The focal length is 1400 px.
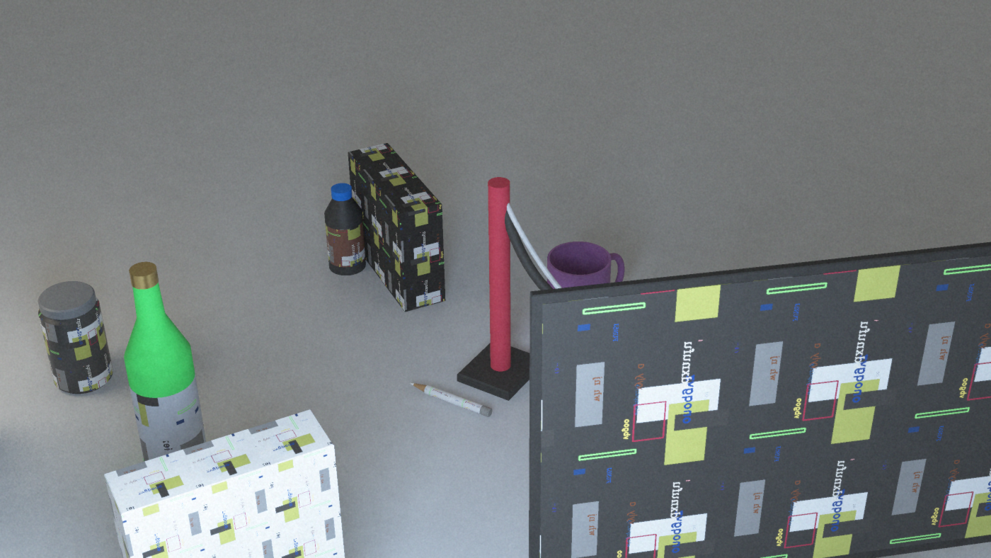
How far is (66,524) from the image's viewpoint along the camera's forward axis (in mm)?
1650

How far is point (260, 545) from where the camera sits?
132.0cm

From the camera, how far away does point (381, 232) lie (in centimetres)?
201.3

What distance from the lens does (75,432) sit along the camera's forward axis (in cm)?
179.0

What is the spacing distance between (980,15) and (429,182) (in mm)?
1285

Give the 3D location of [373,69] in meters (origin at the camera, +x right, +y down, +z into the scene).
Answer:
(-0.233, -0.399, 2.680)

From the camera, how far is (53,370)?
1.842 metres

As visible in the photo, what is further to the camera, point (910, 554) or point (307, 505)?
point (910, 554)

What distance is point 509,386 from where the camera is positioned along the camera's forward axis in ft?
6.024

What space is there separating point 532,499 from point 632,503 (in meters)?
0.096

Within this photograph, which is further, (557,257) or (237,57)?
(237,57)

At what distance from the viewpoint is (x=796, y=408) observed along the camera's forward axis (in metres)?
1.268

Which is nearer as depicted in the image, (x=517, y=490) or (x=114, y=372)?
(x=517, y=490)

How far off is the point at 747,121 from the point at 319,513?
1399 millimetres

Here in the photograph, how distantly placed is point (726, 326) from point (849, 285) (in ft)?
0.364

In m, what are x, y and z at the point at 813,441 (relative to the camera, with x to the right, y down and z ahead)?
(0.293, 0.150, 1.294)

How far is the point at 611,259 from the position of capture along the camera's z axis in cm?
192.2
